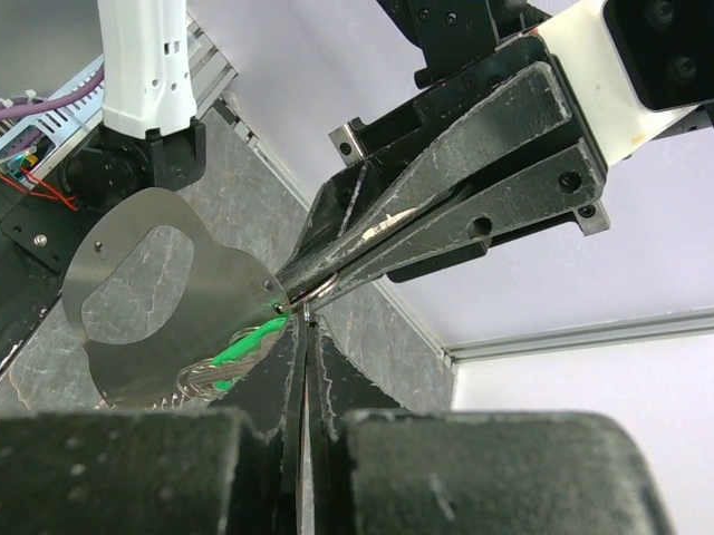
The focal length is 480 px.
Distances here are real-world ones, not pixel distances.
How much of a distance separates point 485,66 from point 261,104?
1.981 ft

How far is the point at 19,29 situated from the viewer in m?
0.45

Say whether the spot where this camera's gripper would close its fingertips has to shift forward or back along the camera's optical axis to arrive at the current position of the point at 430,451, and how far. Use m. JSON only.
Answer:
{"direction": "back", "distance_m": 0.116}

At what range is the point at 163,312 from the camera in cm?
50.8

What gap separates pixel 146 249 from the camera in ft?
1.67

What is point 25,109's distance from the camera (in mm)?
420

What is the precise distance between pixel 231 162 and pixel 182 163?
244 mm

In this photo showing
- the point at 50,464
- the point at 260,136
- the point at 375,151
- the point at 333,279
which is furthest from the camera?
the point at 260,136

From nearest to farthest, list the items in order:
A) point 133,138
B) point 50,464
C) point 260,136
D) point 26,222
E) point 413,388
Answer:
point 50,464 → point 133,138 → point 26,222 → point 260,136 → point 413,388

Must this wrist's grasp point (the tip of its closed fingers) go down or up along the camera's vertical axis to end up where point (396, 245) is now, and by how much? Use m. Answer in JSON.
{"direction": "up", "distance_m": 0.025}

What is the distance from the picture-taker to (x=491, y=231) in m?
0.18

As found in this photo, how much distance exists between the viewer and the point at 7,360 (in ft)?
1.24

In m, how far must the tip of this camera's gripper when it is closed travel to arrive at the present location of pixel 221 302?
0.04

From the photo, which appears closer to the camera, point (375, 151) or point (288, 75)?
point (375, 151)

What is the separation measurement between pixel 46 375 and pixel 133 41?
0.954 feet

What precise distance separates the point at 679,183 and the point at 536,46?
0.62 metres

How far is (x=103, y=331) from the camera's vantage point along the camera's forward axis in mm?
451

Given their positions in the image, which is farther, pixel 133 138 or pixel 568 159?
pixel 133 138

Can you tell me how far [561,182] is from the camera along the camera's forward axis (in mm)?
174

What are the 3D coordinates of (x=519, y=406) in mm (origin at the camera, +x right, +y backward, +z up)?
(298, -923, -258)

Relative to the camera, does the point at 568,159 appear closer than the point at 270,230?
Yes

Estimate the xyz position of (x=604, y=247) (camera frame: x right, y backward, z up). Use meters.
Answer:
(0.378, -0.778, 0.030)

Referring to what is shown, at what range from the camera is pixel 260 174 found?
2.255ft

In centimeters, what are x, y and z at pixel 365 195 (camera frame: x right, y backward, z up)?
(0.3, -20.0, 3.0)

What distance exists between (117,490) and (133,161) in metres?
0.40

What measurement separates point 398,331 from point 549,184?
2.364 feet

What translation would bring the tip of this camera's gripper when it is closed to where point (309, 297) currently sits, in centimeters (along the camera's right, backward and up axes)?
(-0.1, -1.6, 0.7)
